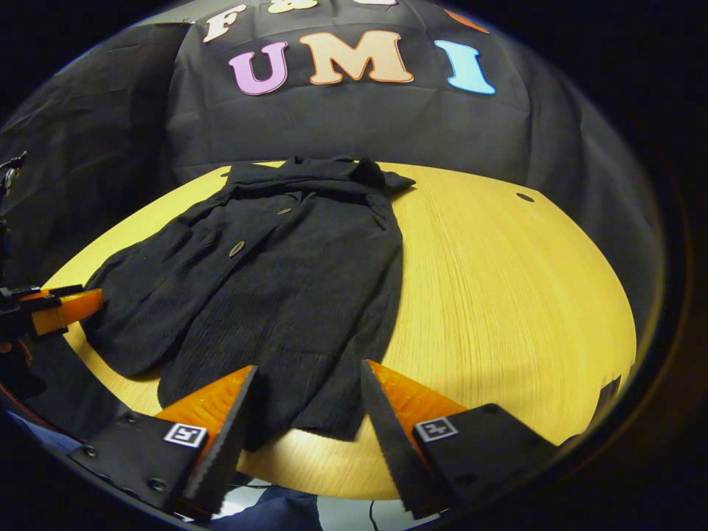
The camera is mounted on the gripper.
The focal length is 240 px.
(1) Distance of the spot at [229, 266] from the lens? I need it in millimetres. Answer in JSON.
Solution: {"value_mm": 215}
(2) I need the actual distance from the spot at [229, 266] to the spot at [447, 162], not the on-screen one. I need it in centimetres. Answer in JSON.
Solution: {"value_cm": 76.0}
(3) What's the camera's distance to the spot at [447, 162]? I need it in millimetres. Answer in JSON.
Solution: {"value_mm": 700}
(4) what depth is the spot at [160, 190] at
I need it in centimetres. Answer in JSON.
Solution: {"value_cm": 86.2}
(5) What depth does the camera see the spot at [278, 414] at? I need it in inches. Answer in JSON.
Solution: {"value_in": 4.3}
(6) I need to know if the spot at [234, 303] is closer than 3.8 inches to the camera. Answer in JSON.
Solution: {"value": false}
